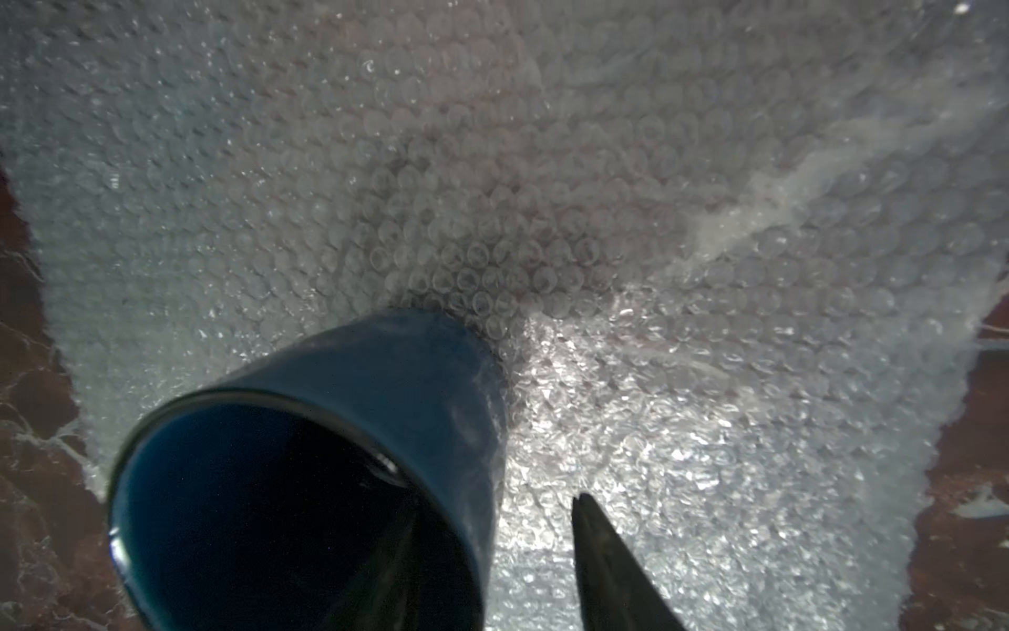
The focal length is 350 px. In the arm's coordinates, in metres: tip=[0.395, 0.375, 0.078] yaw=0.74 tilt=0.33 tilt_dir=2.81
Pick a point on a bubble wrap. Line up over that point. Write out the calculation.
Bubble wrap: at (691, 193)
Going straight down, the gripper lands at: (498, 513)
Offset right in the image ~ 0.060 m
Offset up in the image ~ 0.083 m
Image right, in the arm's axes = (cos(yaw), sin(yaw)) = (cos(0.74), sin(0.74)) = (0.738, 0.674)
Image up, in the arm's axes = (-sin(yaw), cos(yaw)) = (-0.674, 0.738)
Move = offset right * image right + offset up * image up = 0.060 * (0.738, 0.674) + 0.083 * (-0.674, 0.738) = (-0.012, 0.102) m
Target = tip + move = (0.395, 0.375) + (-0.012, 0.102) = (0.383, 0.477) m
Distance to move = sqrt((-0.012)**2 + 0.102**2) = 0.103 m
Lined up before the move (within 0.02 m)? 0.103 >= 0.02, so no
